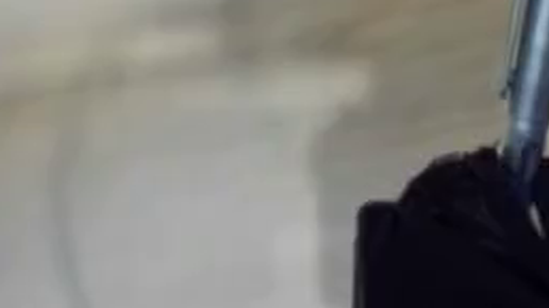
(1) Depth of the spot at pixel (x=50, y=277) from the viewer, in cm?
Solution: about 37.5 centimetres
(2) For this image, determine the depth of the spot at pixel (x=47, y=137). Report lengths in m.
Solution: about 0.370 metres
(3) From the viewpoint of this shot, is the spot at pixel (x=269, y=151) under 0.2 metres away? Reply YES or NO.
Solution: NO
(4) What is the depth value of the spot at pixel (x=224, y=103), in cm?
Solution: about 36.0 centimetres
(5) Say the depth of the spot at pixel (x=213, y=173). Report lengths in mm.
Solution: about 364 millimetres
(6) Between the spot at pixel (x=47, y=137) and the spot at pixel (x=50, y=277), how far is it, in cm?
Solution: about 6.6 centimetres
